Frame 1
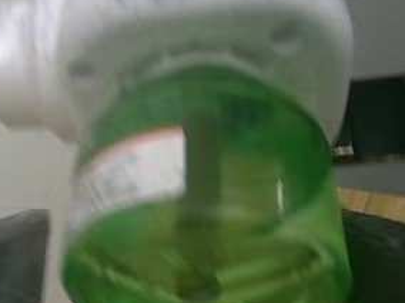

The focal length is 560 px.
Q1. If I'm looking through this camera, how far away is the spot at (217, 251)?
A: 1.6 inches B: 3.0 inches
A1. B

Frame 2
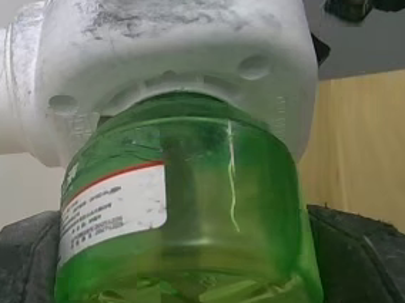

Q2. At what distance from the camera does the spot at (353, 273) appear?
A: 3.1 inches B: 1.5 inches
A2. A

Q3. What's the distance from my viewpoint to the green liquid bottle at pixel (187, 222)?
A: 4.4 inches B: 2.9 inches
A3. B

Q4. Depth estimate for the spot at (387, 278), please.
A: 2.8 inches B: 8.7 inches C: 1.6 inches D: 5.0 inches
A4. A

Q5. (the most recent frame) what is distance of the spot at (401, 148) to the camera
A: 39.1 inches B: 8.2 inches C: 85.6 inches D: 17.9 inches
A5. D

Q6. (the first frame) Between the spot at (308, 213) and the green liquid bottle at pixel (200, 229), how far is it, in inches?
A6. 0.6 inches

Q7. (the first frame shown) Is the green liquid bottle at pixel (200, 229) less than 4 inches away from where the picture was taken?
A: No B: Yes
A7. B

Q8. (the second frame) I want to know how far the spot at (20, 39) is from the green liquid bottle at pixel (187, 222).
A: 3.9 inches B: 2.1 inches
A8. B

